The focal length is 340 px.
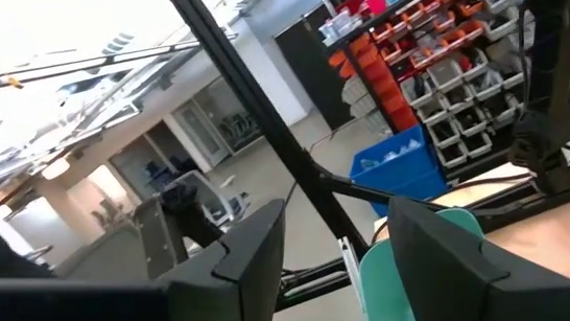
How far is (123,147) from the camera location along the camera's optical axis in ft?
17.310

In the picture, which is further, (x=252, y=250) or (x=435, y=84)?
(x=435, y=84)

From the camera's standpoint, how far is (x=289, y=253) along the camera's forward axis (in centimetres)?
295.1

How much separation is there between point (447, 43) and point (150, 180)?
15.176 ft

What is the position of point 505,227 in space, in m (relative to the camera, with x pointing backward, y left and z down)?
(-0.564, -0.382, 0.116)

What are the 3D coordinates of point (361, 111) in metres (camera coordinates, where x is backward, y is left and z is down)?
(-2.736, -0.631, -0.402)

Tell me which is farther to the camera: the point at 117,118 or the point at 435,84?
the point at 117,118

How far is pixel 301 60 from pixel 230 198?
2240 mm

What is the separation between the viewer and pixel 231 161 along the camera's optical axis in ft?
17.935

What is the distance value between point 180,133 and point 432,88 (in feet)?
13.576

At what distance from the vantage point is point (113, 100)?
515.5 cm

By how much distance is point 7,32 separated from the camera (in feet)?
10.286

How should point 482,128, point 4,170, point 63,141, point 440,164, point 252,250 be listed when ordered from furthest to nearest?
point 63,141 > point 4,170 > point 440,164 > point 482,128 > point 252,250

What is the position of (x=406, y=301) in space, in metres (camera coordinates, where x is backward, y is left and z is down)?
(-0.535, -0.195, 0.226)

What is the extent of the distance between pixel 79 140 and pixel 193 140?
1612mm

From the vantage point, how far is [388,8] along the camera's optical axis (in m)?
2.016

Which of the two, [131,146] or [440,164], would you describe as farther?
[131,146]

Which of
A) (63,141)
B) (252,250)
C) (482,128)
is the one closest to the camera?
(252,250)

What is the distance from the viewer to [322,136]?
17.289ft

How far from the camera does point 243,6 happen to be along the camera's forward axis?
200.90 inches

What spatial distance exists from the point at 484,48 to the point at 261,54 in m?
3.748

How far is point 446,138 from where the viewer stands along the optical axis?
7.053ft

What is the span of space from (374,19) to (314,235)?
1769 mm
